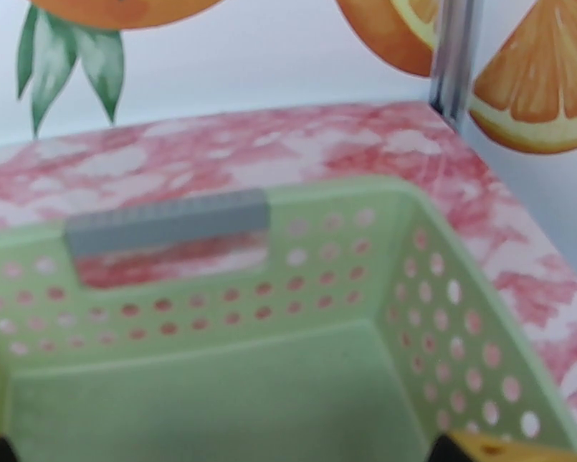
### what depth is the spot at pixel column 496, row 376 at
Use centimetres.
14.4 cm

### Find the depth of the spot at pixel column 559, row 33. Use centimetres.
31.8 cm

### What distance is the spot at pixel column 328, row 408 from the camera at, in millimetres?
202 mm

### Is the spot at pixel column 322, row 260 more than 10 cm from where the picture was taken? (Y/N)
Y

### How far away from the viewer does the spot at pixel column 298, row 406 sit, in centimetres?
20.3 cm

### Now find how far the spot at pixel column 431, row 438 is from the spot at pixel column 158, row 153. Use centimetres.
28.7 cm

